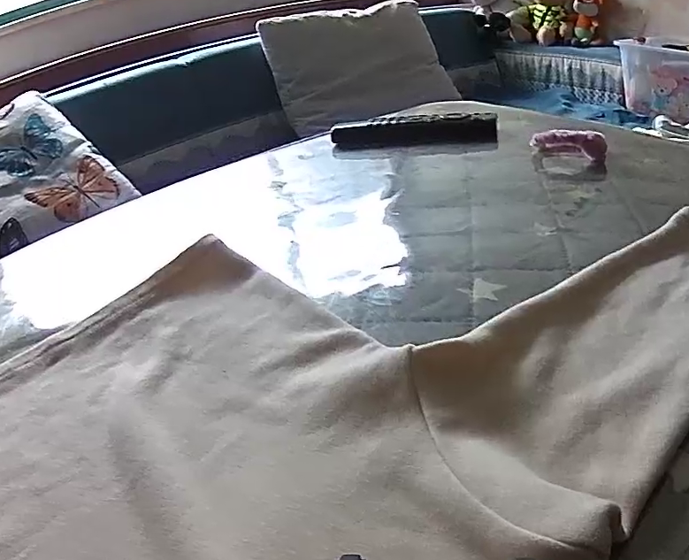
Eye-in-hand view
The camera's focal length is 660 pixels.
For this image, is the camera closer to the surface at (287, 20) or not, when compared with the surface at (18, 435)?
No.

For this image, is the camera closer to the surface at (307, 281) or not, when compared with the surface at (58, 416)?
No.

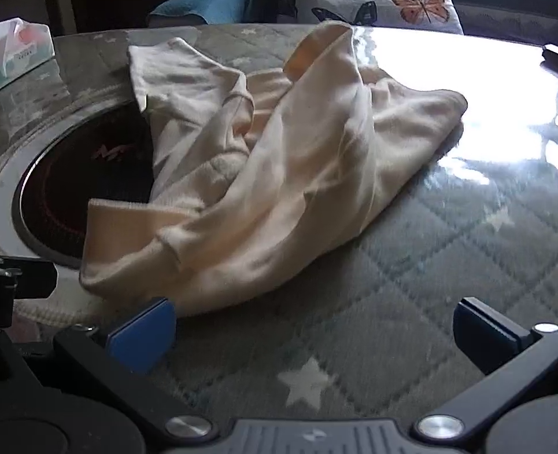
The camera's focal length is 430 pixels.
For this image, is the camera closer to the surface at (242, 411) or not, when compared with the surface at (28, 186)?
Yes.

For this image, is the camera closer to the surface at (33, 85) or not, when compared with the surface at (54, 241)?
No.

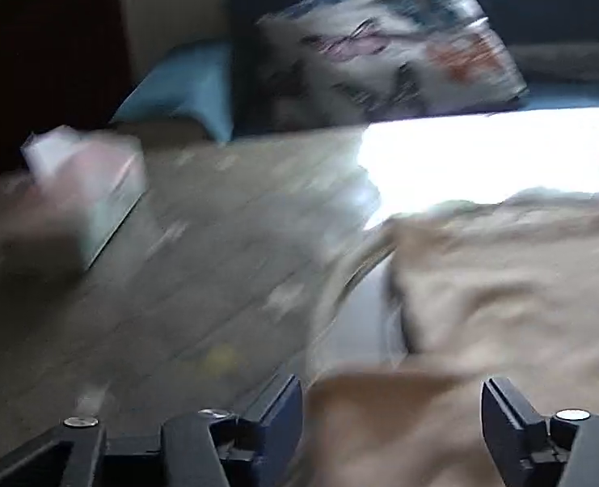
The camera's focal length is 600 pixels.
For this image, is the camera closer to the surface at (305, 379) or not, when compared with the surface at (583, 243)?
Yes.

For this image, is the camera closer to the surface at (339, 218) or not, when compared with the surface at (419, 112)?
Yes.

